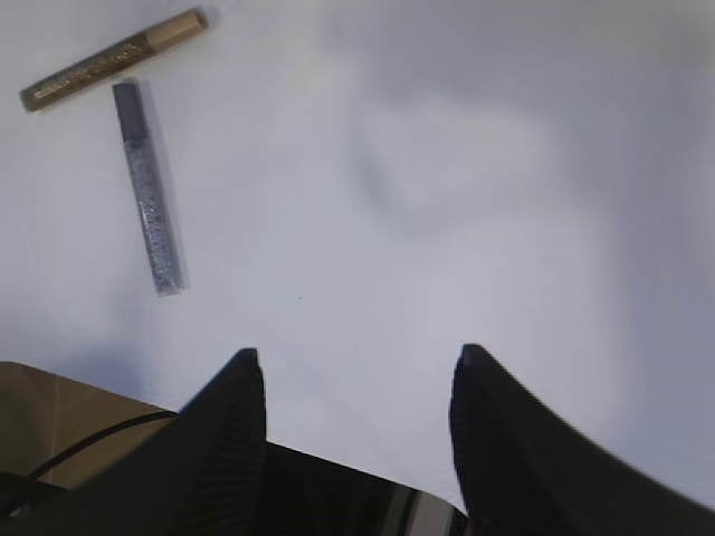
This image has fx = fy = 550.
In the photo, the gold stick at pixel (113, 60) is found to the left of the gripper.
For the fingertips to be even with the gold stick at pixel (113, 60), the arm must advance 24.4 centimetres.
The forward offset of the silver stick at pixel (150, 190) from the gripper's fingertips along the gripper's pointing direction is 22.5 centimetres.
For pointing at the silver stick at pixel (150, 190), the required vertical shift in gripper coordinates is down.
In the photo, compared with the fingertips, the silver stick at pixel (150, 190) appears higher.
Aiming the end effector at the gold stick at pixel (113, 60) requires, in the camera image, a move up.
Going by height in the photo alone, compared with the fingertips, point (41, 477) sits lower.
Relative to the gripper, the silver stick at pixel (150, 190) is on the left.
